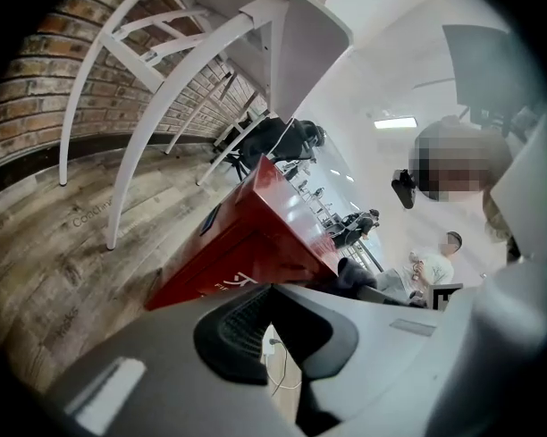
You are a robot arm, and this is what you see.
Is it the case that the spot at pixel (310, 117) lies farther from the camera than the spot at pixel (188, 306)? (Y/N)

Y

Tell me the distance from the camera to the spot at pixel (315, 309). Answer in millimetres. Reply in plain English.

The spot at pixel (315, 309) sits 68mm from the camera.

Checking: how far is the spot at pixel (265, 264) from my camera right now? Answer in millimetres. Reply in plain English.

The distance between the lens and the spot at pixel (265, 264) is 170mm.

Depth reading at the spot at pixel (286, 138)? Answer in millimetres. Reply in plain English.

The range from the camera to the spot at pixel (286, 138) is 1121mm.

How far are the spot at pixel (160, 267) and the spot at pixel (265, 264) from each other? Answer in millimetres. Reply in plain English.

In the real scene, the spot at pixel (160, 267) and the spot at pixel (265, 264) are separated by 503mm, point to point.

